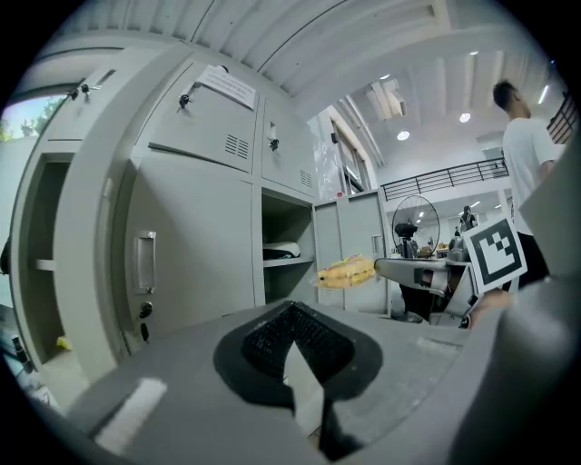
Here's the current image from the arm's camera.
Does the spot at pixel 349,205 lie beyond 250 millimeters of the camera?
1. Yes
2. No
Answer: 1
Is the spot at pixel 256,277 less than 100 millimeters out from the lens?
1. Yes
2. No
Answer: 2
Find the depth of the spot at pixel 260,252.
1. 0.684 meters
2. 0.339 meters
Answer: 2
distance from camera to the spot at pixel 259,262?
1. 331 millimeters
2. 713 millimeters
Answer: 1
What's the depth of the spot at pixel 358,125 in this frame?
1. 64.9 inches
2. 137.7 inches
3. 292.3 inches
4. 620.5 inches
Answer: 2
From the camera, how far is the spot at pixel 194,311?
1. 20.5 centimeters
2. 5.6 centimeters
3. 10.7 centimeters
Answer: 1
